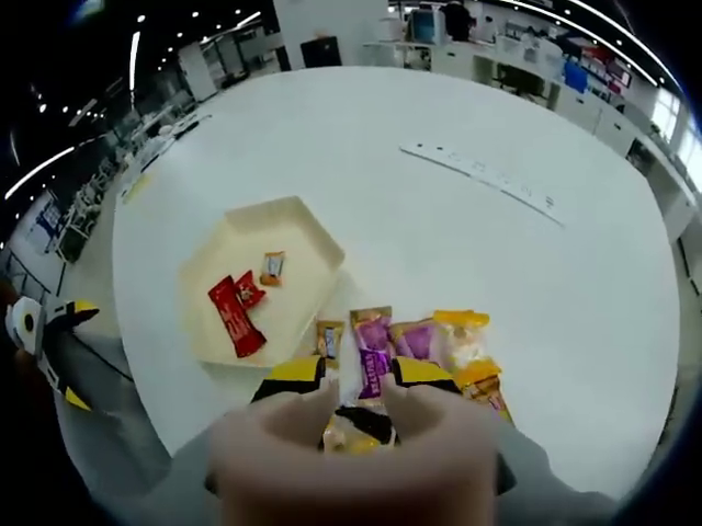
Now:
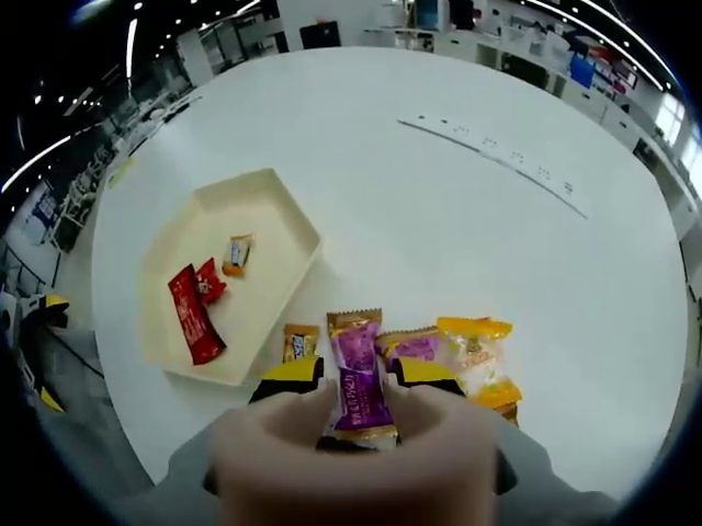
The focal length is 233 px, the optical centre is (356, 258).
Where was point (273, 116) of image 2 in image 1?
[288, 142]
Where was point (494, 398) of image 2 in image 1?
[478, 371]
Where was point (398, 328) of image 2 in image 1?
[404, 320]
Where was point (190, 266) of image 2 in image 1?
[229, 278]
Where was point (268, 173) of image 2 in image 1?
[294, 200]
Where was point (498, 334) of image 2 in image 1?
[479, 323]
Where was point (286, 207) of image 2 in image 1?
[313, 229]
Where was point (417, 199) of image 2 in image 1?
[416, 221]
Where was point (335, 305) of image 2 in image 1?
[355, 304]
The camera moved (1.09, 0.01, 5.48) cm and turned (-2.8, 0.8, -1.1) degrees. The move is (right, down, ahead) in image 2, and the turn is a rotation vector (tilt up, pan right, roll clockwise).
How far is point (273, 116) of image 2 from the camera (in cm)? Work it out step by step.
Match in image 1: (288, 142)
Lens distortion: too large to triangulate
Estimated depth ≈ 34.8 cm
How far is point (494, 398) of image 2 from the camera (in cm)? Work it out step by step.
Match in image 1: (478, 371)
Lens distortion: too large to triangulate
Estimated depth ≈ 10.6 cm
